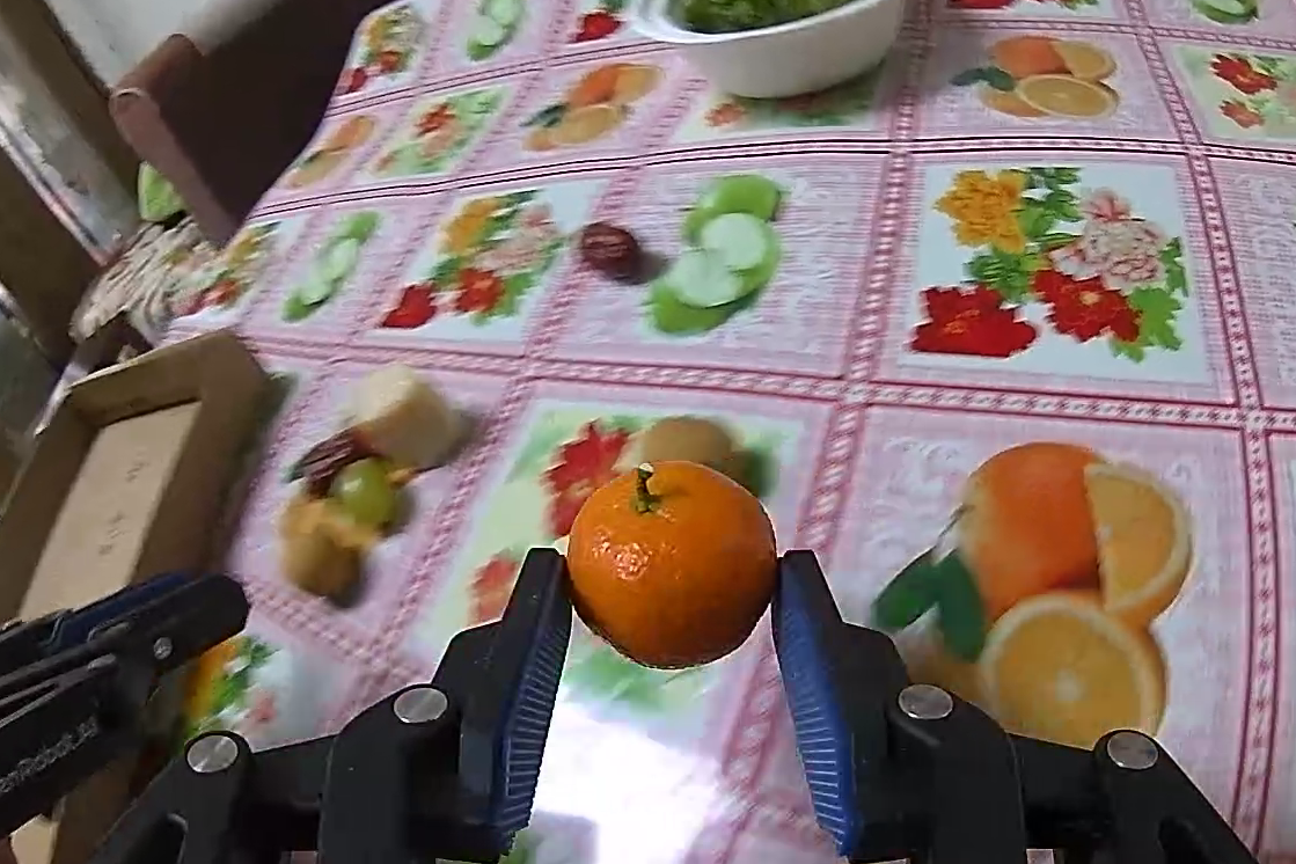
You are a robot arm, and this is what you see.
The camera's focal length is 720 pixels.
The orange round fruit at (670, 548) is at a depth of 10.6 centimeters.
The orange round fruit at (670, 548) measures 3.4 centimeters across.
